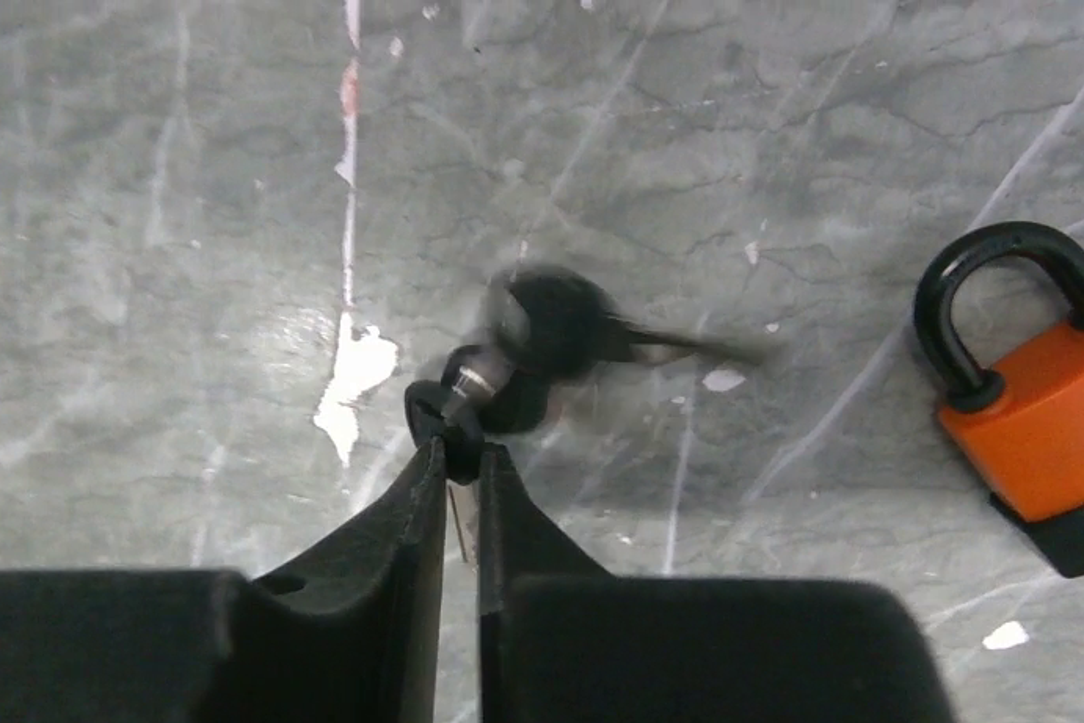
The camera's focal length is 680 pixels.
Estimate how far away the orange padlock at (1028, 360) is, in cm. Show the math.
Physical size: about 6.4 cm
Opposite edges: (1028, 221), (1028, 534)
Apparent size = 534 - 221 = 313 px
Depth = focal length * physical size / apparent size = 680 * 6.4 / 313 = 13.9 cm
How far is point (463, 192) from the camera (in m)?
0.138
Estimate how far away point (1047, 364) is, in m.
0.134
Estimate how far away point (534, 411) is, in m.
0.155
